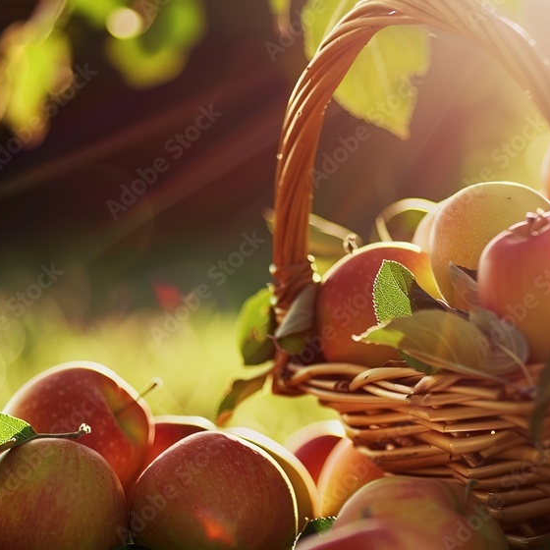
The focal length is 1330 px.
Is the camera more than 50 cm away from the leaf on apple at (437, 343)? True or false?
true
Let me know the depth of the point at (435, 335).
around 66.6 cm
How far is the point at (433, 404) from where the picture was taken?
around 68.9 cm
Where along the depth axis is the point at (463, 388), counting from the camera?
around 66.8 cm
